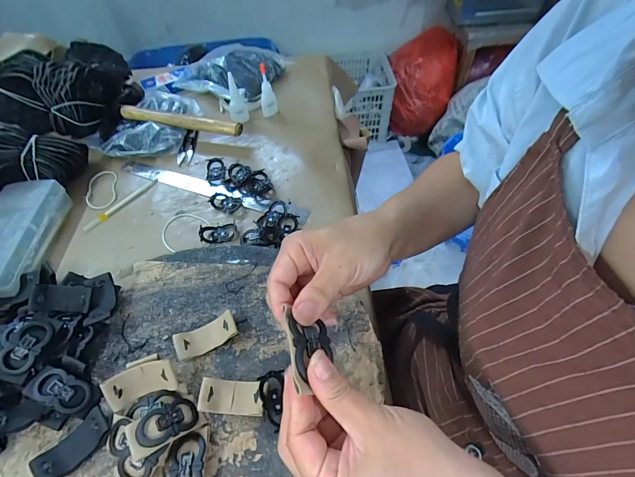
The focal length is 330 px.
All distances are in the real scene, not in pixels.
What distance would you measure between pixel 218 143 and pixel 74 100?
200 millimetres

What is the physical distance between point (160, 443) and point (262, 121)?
484 mm

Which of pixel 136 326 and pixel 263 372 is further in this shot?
pixel 136 326

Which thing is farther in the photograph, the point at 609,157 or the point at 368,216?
the point at 368,216

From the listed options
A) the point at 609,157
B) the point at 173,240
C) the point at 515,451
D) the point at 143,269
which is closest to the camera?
the point at 609,157

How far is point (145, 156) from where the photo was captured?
0.50m

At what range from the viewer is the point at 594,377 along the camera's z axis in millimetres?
176

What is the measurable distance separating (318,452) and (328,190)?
1.106ft

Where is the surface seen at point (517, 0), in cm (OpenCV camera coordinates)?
(66.6, -79.2, 109.6)

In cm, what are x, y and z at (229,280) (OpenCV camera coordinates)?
(-9.9, 4.7, 37.2)

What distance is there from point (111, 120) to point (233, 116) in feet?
0.61

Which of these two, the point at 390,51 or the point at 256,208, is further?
the point at 390,51

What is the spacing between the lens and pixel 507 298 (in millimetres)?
236

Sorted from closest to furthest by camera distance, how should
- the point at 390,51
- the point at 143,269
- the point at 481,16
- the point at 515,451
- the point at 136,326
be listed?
the point at 515,451 < the point at 136,326 < the point at 143,269 < the point at 481,16 < the point at 390,51

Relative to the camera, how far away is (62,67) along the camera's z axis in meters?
0.45

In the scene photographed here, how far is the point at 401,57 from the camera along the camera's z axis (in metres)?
1.32

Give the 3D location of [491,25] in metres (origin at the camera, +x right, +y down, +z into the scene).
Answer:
(0.611, -0.745, 1.156)

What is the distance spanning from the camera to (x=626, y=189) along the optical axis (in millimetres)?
178

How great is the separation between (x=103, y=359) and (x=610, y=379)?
1.296ft

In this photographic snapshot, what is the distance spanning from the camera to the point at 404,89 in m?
1.30

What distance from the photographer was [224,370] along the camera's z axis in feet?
1.03

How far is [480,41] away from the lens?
1.20 m

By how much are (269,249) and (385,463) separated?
26.7 centimetres
